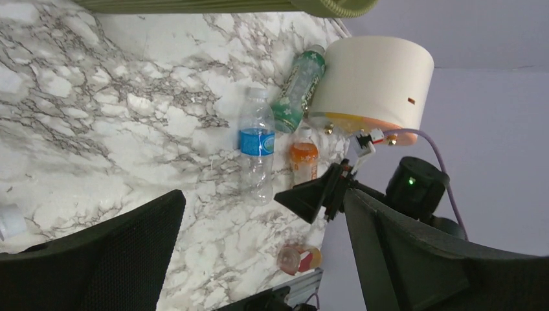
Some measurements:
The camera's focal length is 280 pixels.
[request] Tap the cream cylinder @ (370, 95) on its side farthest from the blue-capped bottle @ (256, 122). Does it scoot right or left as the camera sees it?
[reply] left
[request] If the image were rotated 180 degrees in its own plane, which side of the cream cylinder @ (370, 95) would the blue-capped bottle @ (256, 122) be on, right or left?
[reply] right
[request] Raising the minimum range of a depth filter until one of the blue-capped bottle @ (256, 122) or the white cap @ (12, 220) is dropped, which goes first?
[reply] the white cap
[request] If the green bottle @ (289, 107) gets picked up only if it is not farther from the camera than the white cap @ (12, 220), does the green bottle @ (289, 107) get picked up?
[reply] no
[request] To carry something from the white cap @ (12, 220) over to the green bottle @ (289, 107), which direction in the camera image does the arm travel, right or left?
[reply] right
